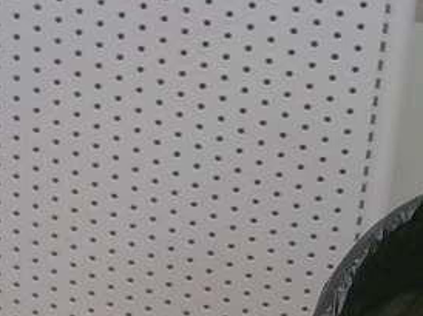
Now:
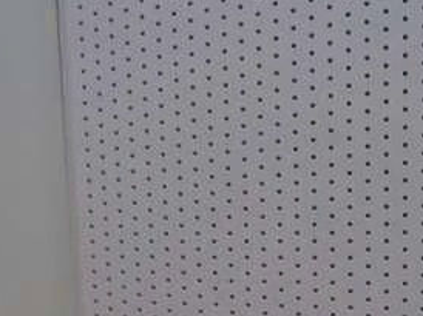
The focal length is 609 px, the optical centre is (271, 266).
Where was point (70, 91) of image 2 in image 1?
out of view
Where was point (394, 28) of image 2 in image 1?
out of view
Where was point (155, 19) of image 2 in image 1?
out of view
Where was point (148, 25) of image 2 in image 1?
out of view
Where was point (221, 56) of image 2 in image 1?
out of view
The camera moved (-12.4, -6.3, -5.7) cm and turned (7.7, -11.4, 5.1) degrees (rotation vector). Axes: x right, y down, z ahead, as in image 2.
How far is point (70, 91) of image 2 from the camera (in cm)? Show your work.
Match in image 1: out of view, so can't triangulate
Estimated depth ~ 64.3 cm
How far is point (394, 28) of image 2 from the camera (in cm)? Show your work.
Match in image 1: out of view, so can't triangulate
Estimated depth ~ 55.0 cm
